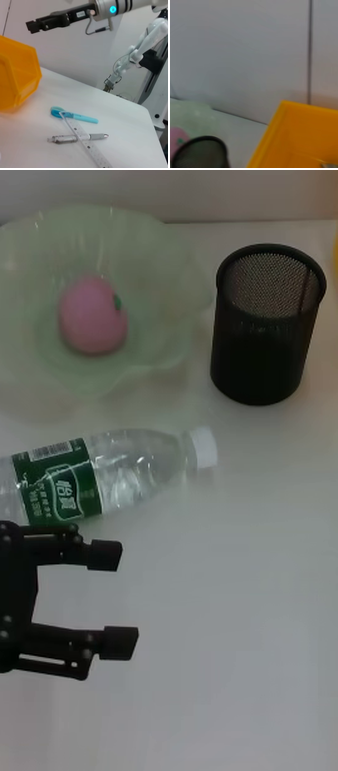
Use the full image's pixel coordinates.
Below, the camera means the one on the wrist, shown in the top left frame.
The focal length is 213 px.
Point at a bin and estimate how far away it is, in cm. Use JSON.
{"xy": [4, 80], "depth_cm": 38.9}
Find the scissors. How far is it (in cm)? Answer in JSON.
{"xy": [72, 115], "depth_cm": 50.3}
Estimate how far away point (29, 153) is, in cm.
34.7
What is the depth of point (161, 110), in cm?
204.1
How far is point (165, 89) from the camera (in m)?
1.99
